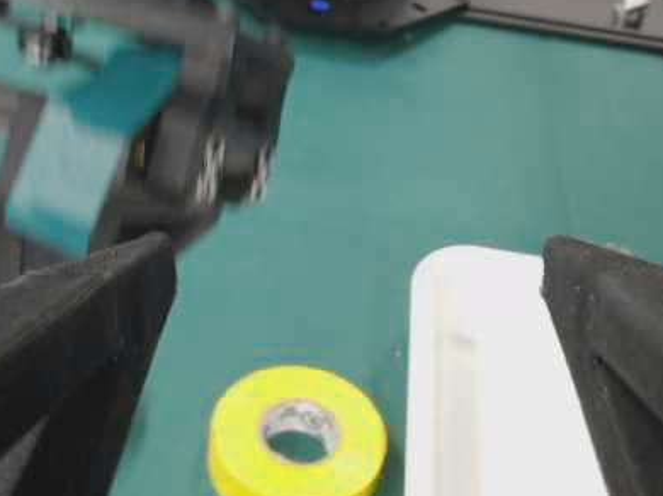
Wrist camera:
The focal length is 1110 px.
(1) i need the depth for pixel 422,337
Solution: 47.8 centimeters
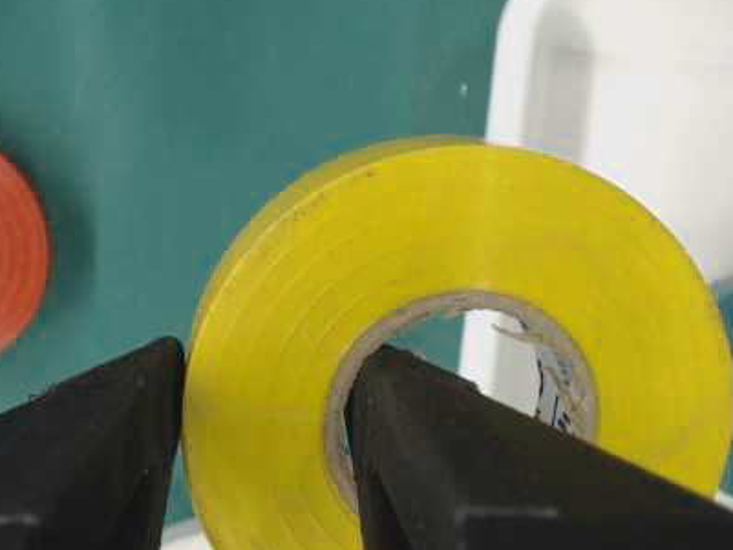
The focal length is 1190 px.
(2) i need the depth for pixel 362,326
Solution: 14.2 centimeters
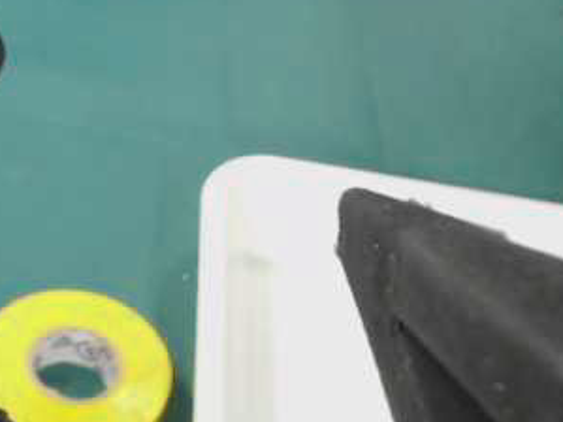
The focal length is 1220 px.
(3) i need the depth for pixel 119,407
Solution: 43.5 centimeters
